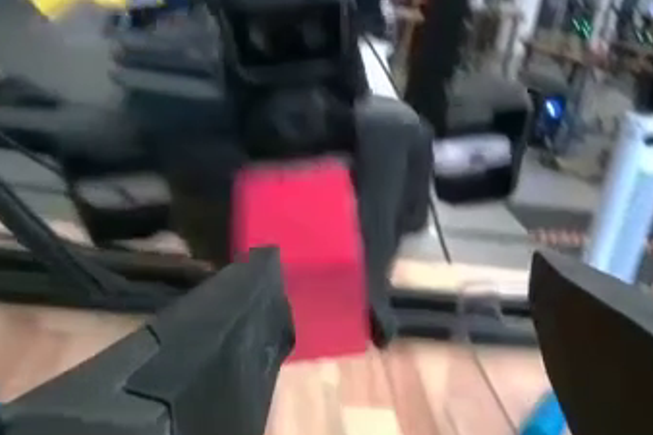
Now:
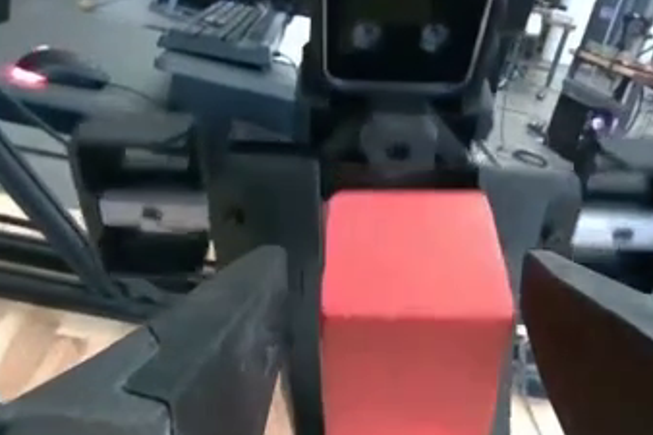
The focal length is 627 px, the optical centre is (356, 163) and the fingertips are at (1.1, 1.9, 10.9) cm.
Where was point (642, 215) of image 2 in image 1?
[489, 142]
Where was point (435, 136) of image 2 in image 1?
[323, 110]
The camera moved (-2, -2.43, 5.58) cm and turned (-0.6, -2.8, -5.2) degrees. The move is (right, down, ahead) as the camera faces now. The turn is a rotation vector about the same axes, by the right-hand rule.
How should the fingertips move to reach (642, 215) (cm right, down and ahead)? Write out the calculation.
In image 1: (489, 142)
Lens distortion: small
With the camera's turn undone = (489, 142) rotated by (0.6, 2.8, 5.2) degrees = (523, 149)
Shift in x = 523 - 642 = -119 px
Pixels from centre = 523 - 356 = 167 px
Depth = (focal length · move right - pixels from centre · move ahead) / shift = (627 · (-2) - 167 · 5.58) / (-119) = (-1254 - 931.86) / (-119) = -2185.86 / (-119) = 18.4 cm
Right of the camera = (x - centre x) · depth / focal length = (642 - 356) · 18.4 / 627 = 8.4 cm
Down from the camera = (y - centre y) · depth / focal length = (215 - 163) · 18.4 / 627 = 1.5 cm
Offset = (right, down, depth) - fingertips = (8.4, 1.5, 18.4) - (1.1, 1.9, 10.9) = (7.3, -0.4, 7.5) cm
If I closed now, would that point be between the fingertips? no
